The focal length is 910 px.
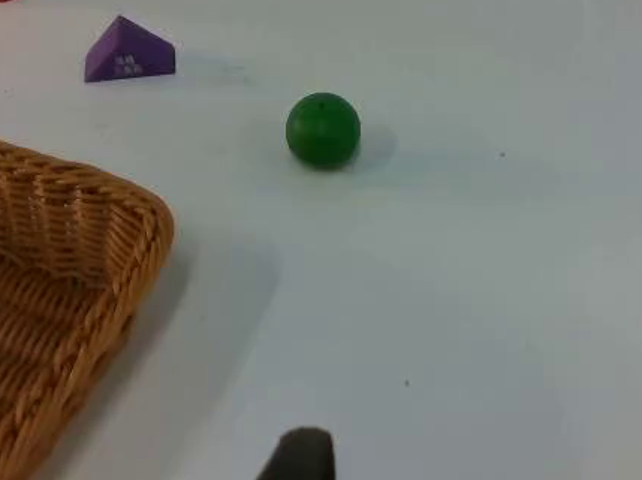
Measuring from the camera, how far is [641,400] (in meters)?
0.428

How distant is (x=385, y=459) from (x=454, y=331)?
0.261 ft

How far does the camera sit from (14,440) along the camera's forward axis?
1.232ft

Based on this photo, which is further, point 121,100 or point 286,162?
point 121,100

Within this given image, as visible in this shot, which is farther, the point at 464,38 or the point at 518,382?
the point at 464,38

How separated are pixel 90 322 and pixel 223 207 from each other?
5.70 inches

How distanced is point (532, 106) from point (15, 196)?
0.308 m

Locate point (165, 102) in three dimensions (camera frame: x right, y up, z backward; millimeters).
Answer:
(-99, 88, -593)

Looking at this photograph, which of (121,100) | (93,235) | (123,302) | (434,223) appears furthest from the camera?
(121,100)

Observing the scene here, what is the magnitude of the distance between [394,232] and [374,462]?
0.462 feet

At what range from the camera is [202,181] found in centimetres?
54.4

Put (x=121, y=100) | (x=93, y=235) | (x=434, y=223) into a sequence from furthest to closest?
(x=121, y=100), (x=434, y=223), (x=93, y=235)

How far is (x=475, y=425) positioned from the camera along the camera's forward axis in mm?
426

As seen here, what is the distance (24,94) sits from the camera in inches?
23.85

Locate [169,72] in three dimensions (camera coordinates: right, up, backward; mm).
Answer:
(-99, 111, -612)

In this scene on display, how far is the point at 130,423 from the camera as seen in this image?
0.441m

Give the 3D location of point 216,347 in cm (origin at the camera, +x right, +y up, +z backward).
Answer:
(-5.3, -5.5, -46.5)

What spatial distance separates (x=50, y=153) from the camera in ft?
1.862

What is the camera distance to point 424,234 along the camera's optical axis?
1.659 feet

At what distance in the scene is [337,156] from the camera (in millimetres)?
523

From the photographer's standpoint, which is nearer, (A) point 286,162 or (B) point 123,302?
(B) point 123,302

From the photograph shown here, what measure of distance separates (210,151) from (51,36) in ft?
0.554

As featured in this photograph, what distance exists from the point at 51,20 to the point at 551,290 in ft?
1.323
